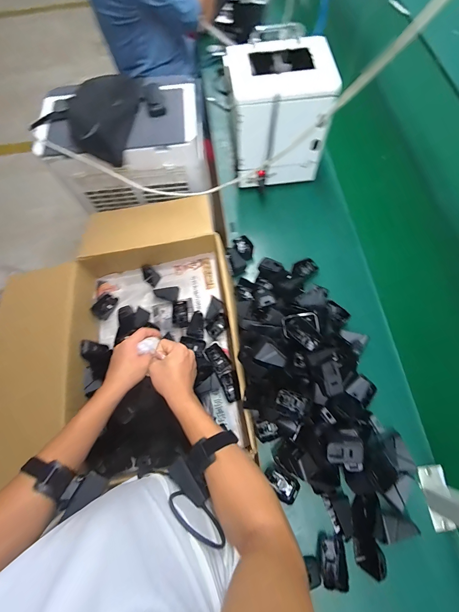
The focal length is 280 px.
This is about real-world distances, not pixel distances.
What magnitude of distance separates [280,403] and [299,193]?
61.3cm

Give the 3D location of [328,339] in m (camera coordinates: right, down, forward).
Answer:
(0.227, 0.076, 0.641)

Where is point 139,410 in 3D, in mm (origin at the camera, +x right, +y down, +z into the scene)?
(-189, 219, 615)

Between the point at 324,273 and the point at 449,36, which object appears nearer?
the point at 324,273

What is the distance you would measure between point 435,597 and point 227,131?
129.8cm

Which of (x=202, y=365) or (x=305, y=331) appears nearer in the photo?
(x=305, y=331)

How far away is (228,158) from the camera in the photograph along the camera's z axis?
3.044 feet

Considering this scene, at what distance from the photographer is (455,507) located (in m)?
0.47

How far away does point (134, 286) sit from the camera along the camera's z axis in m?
0.84

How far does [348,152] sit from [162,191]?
582mm

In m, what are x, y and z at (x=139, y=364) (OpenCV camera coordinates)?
(-0.159, 0.103, 0.512)

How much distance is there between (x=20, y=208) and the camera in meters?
1.75

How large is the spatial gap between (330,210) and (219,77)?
0.68 m

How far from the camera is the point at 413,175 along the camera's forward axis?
0.74 metres

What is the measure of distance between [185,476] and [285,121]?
73.8 cm

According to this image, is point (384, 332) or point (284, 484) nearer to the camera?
point (284, 484)

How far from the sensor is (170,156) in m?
0.79

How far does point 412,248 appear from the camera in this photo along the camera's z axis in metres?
0.77

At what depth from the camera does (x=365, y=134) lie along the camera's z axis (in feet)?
2.41

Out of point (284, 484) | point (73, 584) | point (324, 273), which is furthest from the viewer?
point (324, 273)

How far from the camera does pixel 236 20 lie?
98.8 cm

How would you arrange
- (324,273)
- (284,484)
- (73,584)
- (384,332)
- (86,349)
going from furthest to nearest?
(324,273) → (384,332) → (86,349) → (284,484) → (73,584)

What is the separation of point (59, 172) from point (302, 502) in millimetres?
1017
